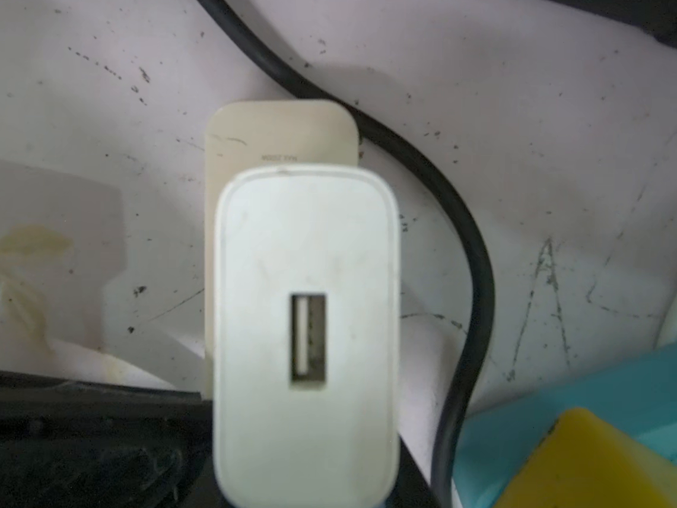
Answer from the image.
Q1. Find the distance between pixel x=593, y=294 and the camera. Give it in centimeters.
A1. Maybe 15.5 cm.

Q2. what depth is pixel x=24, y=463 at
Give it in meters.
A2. The depth is 0.080 m.

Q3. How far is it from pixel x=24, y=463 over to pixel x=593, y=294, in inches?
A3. approx 6.9 in

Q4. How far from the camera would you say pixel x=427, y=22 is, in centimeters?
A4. Around 14.1 cm.

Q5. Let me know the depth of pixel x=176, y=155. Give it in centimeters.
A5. 13.8 cm, roughly.

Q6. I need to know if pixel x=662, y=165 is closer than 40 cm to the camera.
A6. Yes

